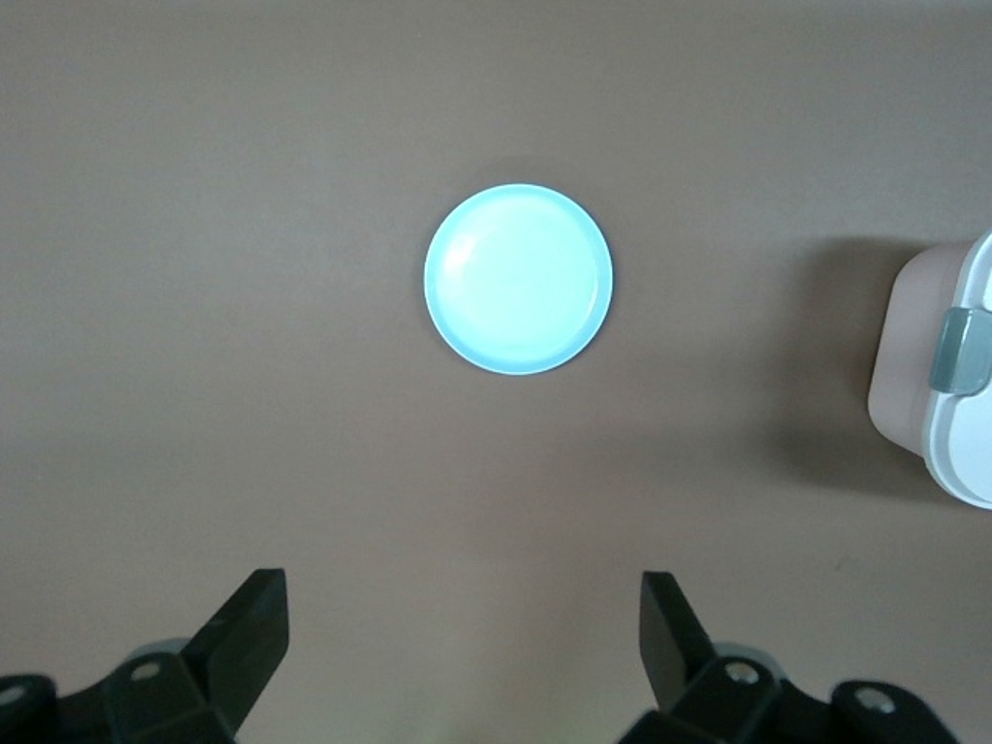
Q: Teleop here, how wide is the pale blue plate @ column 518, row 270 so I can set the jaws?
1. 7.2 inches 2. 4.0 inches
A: 1
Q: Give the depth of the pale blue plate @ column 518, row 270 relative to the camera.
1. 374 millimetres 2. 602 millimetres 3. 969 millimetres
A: 2
